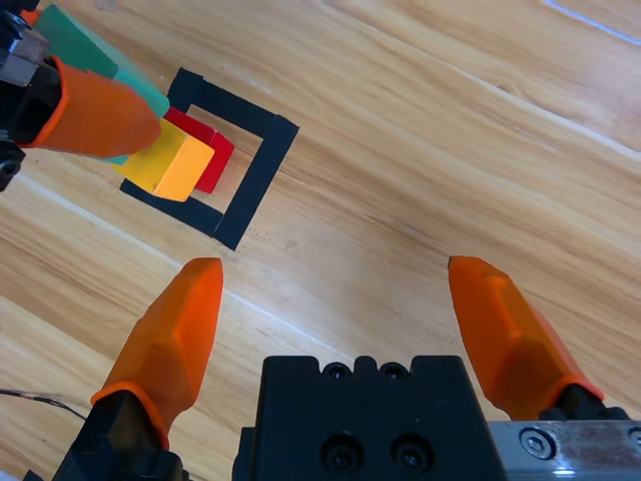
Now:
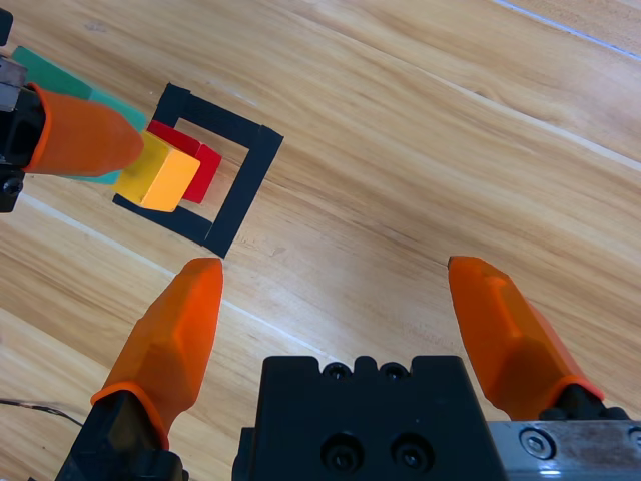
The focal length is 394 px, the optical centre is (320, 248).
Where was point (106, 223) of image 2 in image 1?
[113, 211]
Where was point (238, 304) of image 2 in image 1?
[248, 298]
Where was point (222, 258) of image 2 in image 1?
[232, 250]
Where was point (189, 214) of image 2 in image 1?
[200, 205]
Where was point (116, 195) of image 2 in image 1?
[125, 182]
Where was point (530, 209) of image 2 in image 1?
[550, 209]
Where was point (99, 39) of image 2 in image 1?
[109, 19]
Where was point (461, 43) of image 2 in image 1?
[485, 36]
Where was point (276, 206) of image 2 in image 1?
[290, 199]
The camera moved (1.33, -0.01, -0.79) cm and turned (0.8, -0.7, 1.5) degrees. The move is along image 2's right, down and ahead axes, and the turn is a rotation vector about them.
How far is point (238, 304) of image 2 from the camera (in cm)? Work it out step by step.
Same point in image 1: (248, 298)
Lens distortion: small
With the camera's turn undone = (248, 298) rotated by (-0.8, 0.7, -1.5) degrees = (254, 305)
Parallax in x = 254 - 238 = 16 px
Pixels from centre = 254 - 320 = -66 px
Depth = (focal length * move right - pixels from centre * move ahead) / parallax = (394 * 1.33 - (-66) * (-0.79)) / 16 = (524.02 - 52.14) / 16 = 471.88 / 16 = 29.5 cm
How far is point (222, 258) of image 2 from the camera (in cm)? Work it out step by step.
Same point in image 1: (232, 250)
Lens distortion: small
With the camera's turn undone = (232, 250) rotated by (-0.8, 0.7, -1.5) degrees = (237, 258)
Parallax in x = 237 - 222 = 15 px
Pixels from centre = 237 - 320 = -83 px
Depth = (focal length * move right - pixels from centre * move ahead) / parallax = (394 * 1.33 - (-83) * (-0.79)) / 15 = (524.02 - 65.57) / 15 = 458.45 / 15 = 30.6 cm
